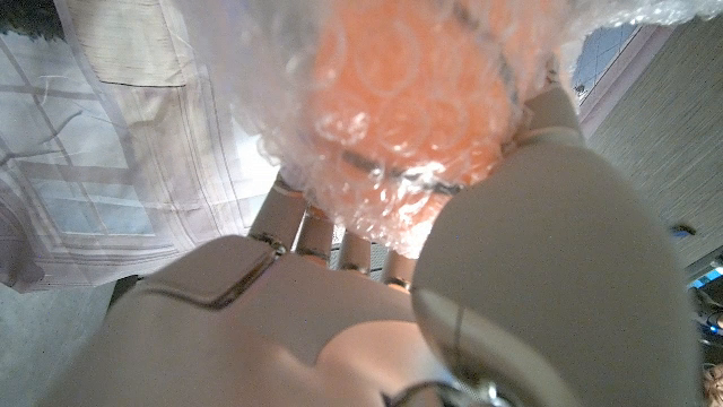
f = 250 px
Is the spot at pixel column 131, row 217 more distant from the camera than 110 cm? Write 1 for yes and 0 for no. 0
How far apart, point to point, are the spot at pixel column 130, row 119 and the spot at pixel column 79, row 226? 25.5 cm
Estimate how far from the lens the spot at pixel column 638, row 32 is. 56.5 cm
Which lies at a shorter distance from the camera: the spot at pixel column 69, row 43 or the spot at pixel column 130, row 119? The spot at pixel column 69, row 43
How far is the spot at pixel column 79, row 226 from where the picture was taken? 47.9 cm
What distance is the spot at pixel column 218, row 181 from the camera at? 46.3 cm
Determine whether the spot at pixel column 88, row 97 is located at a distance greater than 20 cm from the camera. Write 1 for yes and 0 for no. 1
